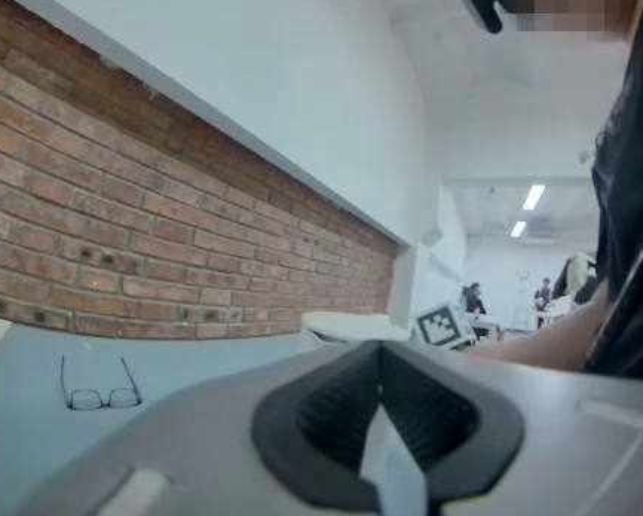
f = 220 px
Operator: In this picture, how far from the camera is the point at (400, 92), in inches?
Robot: About 55.7 inches from the camera.
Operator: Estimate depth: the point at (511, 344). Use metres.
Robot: Around 0.227 metres.
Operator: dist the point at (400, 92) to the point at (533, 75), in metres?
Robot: The distance is about 1.469 metres.
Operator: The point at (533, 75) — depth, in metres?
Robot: The depth is 1.091 metres.
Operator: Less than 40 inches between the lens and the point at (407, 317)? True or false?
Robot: False.
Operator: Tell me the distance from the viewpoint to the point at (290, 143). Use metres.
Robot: I'd say 0.743 metres.
